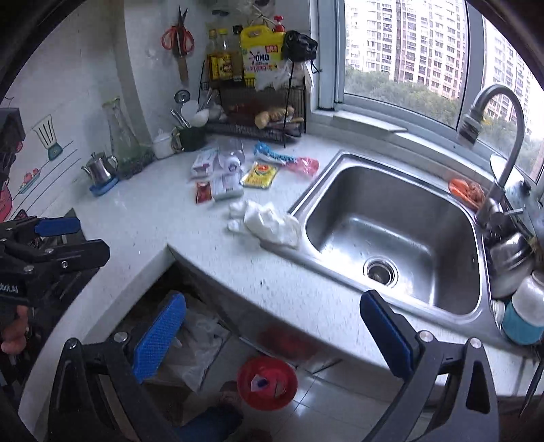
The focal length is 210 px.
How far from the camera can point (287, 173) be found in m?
0.459

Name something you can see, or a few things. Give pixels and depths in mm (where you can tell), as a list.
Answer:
- red bin (267, 382): 698 mm
- clear plastic bag (197, 343)

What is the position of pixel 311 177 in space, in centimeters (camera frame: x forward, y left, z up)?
(44.5, -8.5, 12.0)

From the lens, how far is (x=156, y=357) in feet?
0.232

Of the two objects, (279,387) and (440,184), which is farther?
(279,387)

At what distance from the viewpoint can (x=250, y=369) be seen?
66.5 centimetres

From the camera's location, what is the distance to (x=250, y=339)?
2.445 ft

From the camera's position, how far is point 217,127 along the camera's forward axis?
0.626 metres

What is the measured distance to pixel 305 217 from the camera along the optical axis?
364 millimetres

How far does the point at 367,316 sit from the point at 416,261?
1.737 feet

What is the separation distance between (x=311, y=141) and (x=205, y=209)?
0.387 metres

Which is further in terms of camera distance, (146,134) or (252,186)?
(146,134)

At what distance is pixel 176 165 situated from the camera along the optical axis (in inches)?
20.81

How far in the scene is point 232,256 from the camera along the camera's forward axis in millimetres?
311

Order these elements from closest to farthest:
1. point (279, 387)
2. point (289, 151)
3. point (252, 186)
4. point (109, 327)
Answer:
point (109, 327) < point (252, 186) < point (289, 151) < point (279, 387)

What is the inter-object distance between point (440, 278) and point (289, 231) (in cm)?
45.4

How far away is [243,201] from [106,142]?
620 mm

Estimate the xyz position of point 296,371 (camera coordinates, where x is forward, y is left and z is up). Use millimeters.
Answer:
(767, -102, -617)
